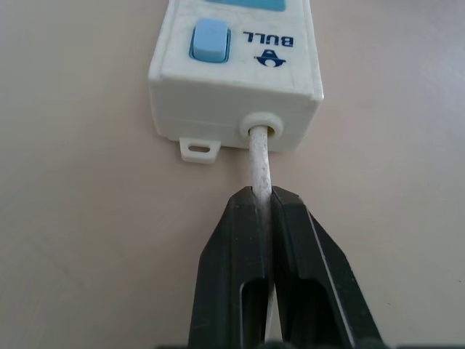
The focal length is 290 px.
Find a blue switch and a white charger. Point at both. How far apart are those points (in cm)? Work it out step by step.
Blue switch: at (211, 40), depth ≈ 9.7 cm
White charger: at (235, 68), depth ≈ 9.7 cm
Offset across the image ≈ 1.3 cm
Depth offset = 9.7 - 9.7 = 0.0 cm
Distance = √(offset across the image² + depth offset²) = √(1.3² + 0.0²) = 1.3 cm
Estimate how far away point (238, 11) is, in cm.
11.1
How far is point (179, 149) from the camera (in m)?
0.122
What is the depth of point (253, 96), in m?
0.098
